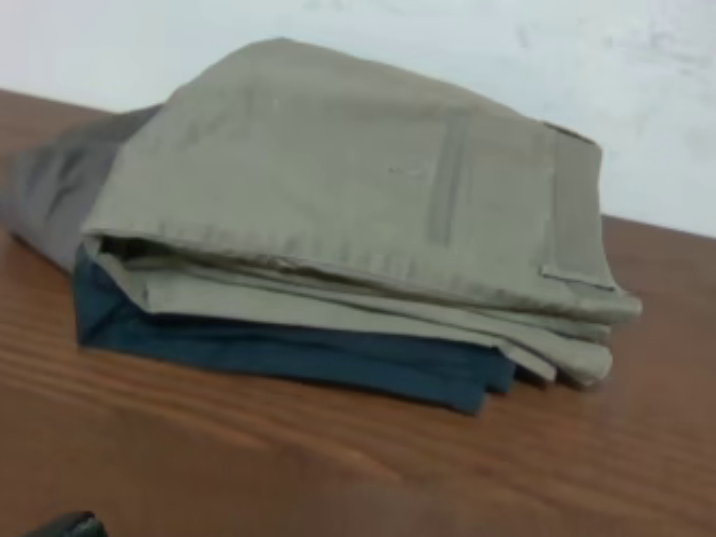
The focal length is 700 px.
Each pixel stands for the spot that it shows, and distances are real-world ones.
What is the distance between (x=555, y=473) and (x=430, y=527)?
0.241 feet

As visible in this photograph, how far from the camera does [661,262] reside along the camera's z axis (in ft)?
1.73

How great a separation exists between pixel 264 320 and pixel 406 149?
15.0 centimetres

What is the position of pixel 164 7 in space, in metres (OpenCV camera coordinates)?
(-0.153, -0.210, 0.598)

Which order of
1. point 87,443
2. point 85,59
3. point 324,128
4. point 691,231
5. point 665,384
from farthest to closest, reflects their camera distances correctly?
1. point 85,59
2. point 691,231
3. point 324,128
4. point 665,384
5. point 87,443

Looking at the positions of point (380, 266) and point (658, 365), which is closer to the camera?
point (380, 266)

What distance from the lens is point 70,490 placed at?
29.7 centimetres

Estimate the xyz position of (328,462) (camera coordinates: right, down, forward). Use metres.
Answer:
(-0.013, 0.089, 0.322)

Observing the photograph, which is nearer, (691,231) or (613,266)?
(613,266)

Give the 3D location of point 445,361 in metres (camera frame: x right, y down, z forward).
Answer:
(0.046, 0.049, 0.363)

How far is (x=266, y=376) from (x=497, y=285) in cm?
12.9

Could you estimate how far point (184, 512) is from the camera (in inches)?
11.53

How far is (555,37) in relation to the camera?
530 millimetres

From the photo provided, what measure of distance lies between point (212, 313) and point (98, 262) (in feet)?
0.19

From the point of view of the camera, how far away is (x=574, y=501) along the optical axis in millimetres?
313

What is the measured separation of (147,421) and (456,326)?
0.15 m

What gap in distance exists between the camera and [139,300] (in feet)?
1.17

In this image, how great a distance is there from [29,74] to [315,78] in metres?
0.32

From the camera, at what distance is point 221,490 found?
0.997 feet

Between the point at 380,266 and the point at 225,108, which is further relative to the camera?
the point at 225,108

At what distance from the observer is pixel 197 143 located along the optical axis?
392 millimetres

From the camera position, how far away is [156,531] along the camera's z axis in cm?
28.3

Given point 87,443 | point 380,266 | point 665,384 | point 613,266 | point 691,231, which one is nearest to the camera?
point 87,443
